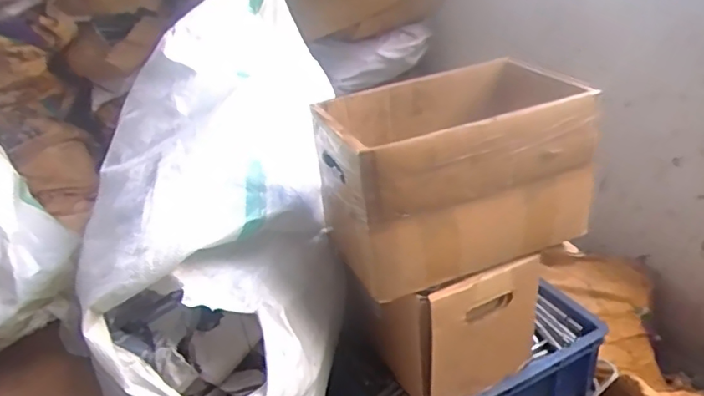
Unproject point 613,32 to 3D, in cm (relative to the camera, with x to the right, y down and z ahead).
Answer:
(49.6, -31.5, 108.7)

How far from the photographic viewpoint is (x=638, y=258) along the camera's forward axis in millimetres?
1198

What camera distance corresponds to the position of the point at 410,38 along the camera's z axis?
1392 mm

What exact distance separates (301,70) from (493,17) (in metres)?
0.50

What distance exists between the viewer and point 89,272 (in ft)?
2.25

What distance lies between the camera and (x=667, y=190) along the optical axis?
1086 mm

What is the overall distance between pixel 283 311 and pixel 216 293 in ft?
0.28

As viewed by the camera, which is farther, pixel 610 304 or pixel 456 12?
pixel 456 12

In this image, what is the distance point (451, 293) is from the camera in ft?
2.27

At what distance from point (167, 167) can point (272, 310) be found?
24.0 centimetres

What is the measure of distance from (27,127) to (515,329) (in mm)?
1508

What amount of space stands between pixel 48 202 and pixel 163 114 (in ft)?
3.73

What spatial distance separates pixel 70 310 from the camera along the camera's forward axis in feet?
2.99

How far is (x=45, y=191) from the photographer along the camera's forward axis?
175.8 cm

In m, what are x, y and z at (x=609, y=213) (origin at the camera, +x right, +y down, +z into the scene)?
(0.572, 0.034, 1.274)

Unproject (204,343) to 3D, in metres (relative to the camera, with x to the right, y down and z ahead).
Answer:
(-0.197, 0.195, 0.764)

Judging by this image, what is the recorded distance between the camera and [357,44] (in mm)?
1381

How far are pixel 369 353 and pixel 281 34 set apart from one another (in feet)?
1.99

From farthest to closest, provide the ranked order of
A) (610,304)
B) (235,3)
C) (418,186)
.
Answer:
(610,304)
(235,3)
(418,186)

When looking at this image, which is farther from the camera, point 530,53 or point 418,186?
point 530,53

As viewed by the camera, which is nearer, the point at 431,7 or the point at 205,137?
the point at 205,137

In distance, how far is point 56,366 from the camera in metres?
0.94

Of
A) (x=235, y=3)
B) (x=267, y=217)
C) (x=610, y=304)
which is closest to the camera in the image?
(x=267, y=217)
